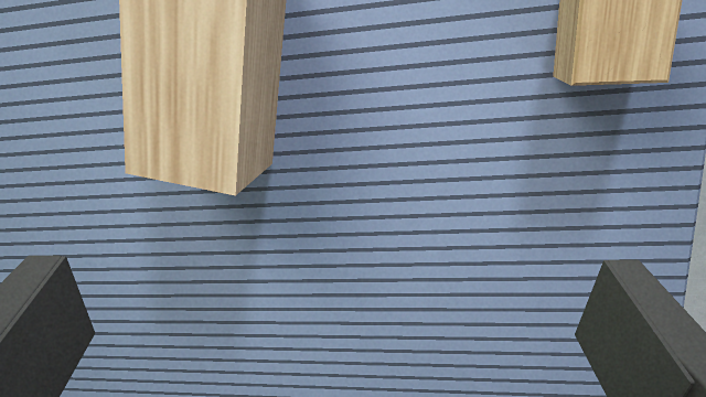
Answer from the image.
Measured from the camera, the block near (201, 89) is 0.201 meters away.
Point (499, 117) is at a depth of 0.235 meters.
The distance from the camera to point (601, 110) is 0.226 meters.
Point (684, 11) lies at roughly 0.207 meters from the camera.
